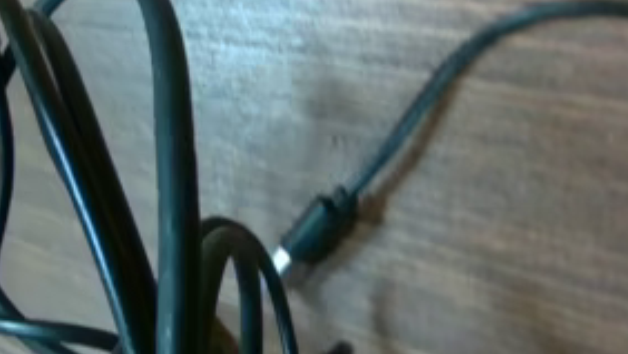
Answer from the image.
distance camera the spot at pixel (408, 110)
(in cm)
around 18 centimeters
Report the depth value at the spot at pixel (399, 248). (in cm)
around 18 centimeters
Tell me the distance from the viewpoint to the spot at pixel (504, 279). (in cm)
around 17 centimeters
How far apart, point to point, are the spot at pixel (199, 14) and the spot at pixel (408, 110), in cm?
around 7 centimeters
